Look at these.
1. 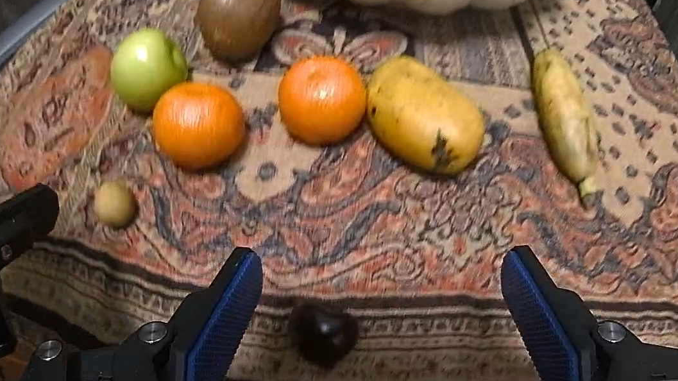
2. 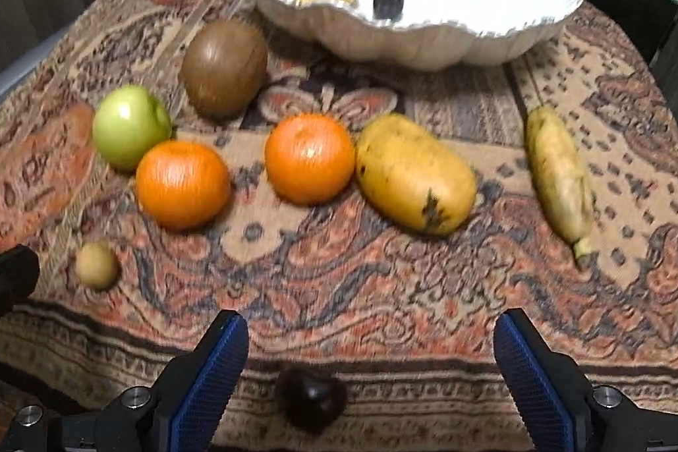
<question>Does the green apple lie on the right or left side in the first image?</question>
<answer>left</answer>
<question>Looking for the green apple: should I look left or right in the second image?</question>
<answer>left</answer>
